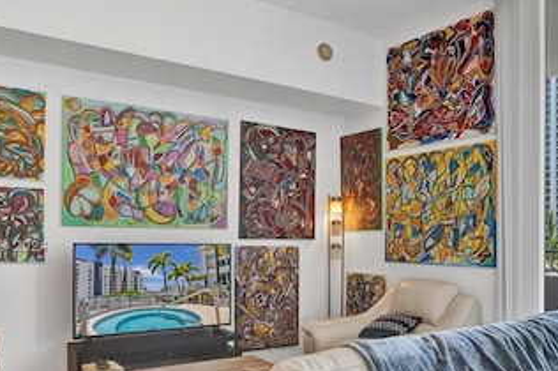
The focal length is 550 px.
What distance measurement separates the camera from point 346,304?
5287 millimetres

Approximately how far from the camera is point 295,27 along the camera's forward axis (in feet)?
15.5

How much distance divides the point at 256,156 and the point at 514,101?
91.0 inches

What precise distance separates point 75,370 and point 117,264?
0.77 meters

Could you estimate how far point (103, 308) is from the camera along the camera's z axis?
4.09 meters

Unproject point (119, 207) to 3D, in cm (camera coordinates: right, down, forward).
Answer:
(-117, 19, 448)

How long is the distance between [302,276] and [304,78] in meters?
1.84

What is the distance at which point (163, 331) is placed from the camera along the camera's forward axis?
14.0ft

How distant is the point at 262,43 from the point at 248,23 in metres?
0.17

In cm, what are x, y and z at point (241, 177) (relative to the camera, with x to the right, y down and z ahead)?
(-30, -6, 499)

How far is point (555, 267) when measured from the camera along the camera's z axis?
4.18 metres

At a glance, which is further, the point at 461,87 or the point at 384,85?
the point at 384,85

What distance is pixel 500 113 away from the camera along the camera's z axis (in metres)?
3.84

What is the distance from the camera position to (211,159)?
4856 mm

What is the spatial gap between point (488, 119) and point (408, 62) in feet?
3.51

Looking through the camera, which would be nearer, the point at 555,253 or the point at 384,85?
the point at 555,253

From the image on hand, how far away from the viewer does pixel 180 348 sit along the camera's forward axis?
13.8 ft

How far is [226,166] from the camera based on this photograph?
4929 mm

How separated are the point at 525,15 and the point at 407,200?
173 cm

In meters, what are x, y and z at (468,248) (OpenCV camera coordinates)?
(1.47, 0.48, 4.03)
